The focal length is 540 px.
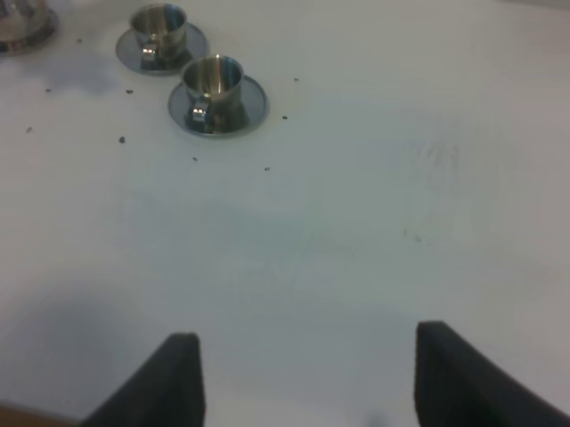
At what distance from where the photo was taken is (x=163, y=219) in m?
0.450

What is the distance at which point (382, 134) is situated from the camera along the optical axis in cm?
51.9

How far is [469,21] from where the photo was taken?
64.1cm

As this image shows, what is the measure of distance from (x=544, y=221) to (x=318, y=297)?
0.206 meters

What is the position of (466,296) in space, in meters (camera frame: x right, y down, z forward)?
(0.135, 0.062, 0.411)

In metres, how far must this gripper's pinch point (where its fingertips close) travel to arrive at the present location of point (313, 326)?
0.277

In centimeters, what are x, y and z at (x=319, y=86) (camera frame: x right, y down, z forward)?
(3.3, -13.2, 56.2)

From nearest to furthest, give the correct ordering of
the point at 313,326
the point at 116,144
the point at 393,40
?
1. the point at 313,326
2. the point at 116,144
3. the point at 393,40

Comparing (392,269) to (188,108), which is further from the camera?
(188,108)

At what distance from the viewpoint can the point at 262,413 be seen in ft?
1.158

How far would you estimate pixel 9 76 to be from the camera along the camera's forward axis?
558 mm

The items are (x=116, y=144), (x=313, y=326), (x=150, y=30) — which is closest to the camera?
(x=313, y=326)

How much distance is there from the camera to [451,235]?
44.7cm

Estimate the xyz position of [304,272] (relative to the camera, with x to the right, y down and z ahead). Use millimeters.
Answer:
(13, 45, 420)

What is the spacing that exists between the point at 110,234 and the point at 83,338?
9.0 cm

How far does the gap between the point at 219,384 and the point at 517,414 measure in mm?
307

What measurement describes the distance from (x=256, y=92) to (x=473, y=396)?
0.484 m

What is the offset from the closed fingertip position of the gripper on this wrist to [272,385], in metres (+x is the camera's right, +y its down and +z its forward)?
(-0.012, 0.085, 0.244)

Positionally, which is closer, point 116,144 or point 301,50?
point 116,144

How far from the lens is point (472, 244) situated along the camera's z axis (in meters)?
0.441

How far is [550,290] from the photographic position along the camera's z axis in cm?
41.6

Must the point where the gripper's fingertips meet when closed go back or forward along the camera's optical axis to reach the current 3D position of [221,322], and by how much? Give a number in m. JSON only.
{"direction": "forward", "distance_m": 0.272}

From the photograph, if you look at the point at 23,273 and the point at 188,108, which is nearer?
the point at 23,273

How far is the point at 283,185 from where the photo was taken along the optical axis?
47.6cm

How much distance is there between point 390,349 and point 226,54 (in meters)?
0.366

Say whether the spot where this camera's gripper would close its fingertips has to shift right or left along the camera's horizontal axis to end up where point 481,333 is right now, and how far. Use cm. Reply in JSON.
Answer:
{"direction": "right", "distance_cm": 13.7}

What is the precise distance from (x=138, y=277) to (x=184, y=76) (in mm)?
193
